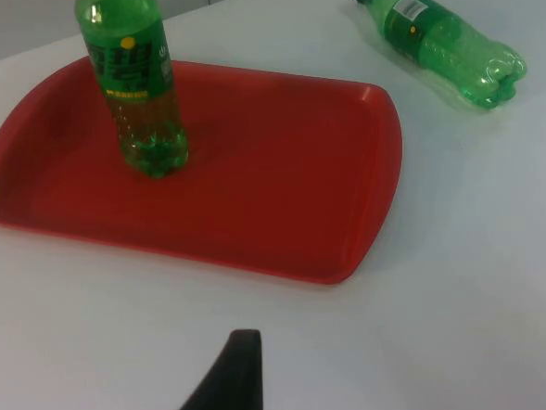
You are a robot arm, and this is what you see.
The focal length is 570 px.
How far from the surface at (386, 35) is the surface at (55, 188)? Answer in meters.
approx 0.39 meters
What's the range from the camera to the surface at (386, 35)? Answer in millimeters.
I'd say 648 millimeters.
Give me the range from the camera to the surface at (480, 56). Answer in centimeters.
Roughly 57 centimeters.
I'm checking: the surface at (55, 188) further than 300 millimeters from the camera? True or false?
true
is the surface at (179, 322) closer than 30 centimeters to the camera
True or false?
false
